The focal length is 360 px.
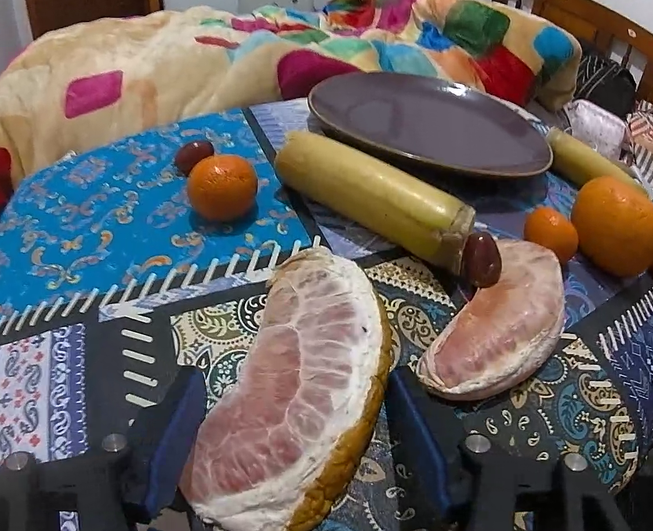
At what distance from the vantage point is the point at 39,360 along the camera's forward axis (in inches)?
4.45

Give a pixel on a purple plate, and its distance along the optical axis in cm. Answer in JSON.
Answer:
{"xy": [430, 129], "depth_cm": 26.1}

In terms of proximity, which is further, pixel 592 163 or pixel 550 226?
pixel 592 163

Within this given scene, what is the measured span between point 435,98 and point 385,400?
0.942ft

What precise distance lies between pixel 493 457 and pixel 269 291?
106mm

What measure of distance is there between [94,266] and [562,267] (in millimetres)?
254

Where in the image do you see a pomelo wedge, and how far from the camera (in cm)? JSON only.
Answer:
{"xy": [296, 396], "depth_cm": 9.9}

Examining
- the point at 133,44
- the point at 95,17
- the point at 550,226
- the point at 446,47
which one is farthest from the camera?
the point at 95,17

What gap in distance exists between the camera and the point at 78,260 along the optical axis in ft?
0.51

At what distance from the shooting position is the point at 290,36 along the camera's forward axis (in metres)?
0.61

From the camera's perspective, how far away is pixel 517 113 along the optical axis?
0.906 ft

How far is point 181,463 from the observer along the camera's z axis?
80 mm

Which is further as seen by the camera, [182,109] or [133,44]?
[133,44]

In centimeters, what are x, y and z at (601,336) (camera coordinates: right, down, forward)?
(14.2, 3.4, 14.0)

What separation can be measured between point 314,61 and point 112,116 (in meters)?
0.28

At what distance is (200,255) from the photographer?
0.16m

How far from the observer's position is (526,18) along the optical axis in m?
0.53

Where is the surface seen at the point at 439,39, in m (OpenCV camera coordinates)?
(0.261, -0.503, 0.649)

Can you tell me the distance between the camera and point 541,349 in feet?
0.39
